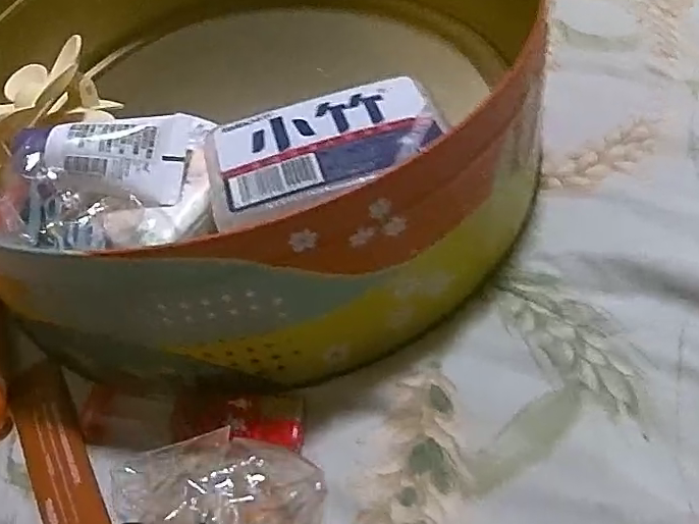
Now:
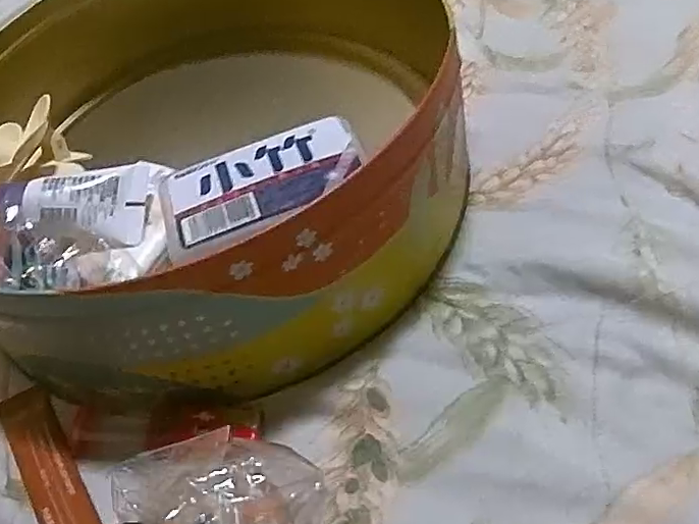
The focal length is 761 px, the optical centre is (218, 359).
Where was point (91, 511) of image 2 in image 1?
[98, 504]
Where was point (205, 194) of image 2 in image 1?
[257, 151]
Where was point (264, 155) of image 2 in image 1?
[326, 113]
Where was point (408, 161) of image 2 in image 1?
[495, 132]
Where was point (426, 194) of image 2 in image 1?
[508, 171]
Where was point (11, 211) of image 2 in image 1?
[32, 158]
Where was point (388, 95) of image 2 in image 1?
[458, 64]
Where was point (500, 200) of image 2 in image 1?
[576, 186]
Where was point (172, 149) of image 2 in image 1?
[216, 103]
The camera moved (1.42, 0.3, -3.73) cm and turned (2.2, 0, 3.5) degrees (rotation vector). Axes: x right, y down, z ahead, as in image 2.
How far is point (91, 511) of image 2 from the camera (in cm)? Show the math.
Same point in image 1: (98, 504)
Lens distortion: small
With the camera's turn undone = (98, 504) rotated by (-2.2, 0, -3.5) degrees = (107, 542)
Disparity in y = 542 − 511 = 31 px
Pixels from centre = 542 − 359 = 183 px
Depth = (focal length × move down − pixels from centre × move ahead) / disparity = (761 × 0.3 − 183 × (-3.73)) / 31 = (228.3 − (-682.59)) / 31 = 910.89 / 31 = 29.4 cm
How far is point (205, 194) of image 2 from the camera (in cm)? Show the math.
Same point in image 1: (257, 151)
Lens distortion: small
With the camera's turn undone = (257, 151) rotated by (-2.2, 0, -3.5) degrees = (245, 180)
Disparity in x = 245 − 205 = 40 px
Pixels from centre = 245 − 218 = 27 px
Depth = (focal length × move right − pixels from centre × move ahead) / disparity = (761 × 1.42 − 27 × (-3.73)) / 40 = (1080.62 − (-100.71)) / 40 = 1181.33 / 40 = 29.5 cm
